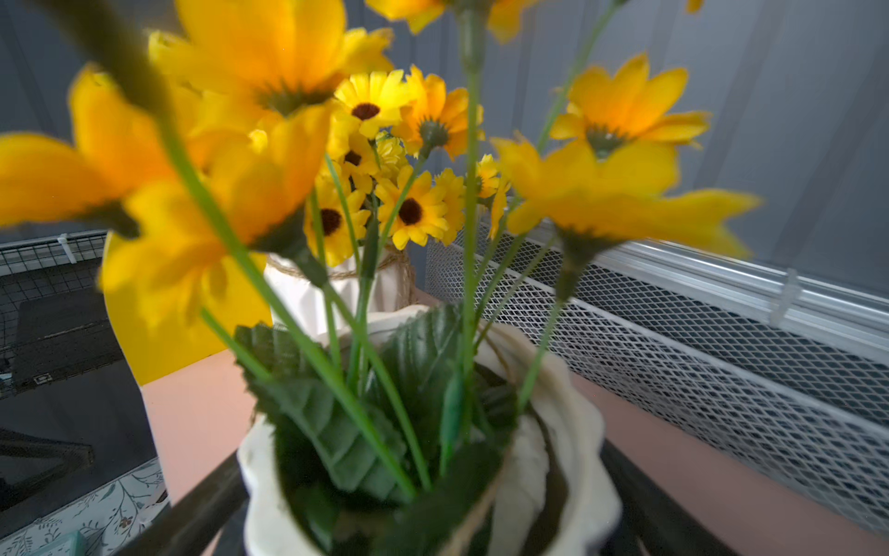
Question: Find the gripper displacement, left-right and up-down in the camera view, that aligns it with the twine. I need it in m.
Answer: Go 0.017 m to the left and 0.006 m up.

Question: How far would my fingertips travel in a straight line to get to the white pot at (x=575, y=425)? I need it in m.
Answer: 0.044 m.

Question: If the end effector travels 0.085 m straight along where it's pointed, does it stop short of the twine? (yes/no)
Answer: yes

